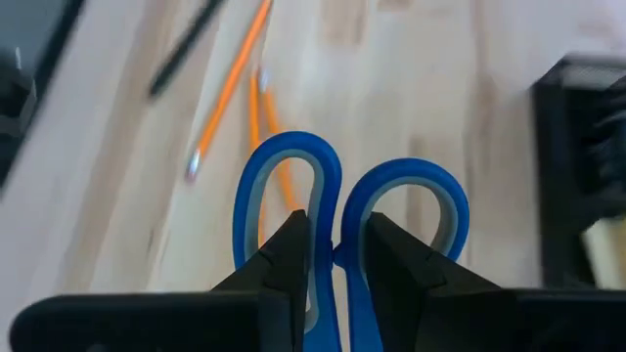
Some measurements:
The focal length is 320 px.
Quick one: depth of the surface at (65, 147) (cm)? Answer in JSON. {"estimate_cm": 26.2}
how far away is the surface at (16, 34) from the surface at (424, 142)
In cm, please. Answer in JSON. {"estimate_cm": 39.0}
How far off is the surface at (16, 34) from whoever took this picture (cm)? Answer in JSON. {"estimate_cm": 30.2}
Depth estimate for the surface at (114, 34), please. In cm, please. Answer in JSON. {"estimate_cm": 29.7}
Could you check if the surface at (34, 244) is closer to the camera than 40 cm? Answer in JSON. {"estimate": true}
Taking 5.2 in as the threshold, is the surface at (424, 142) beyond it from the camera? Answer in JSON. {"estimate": true}
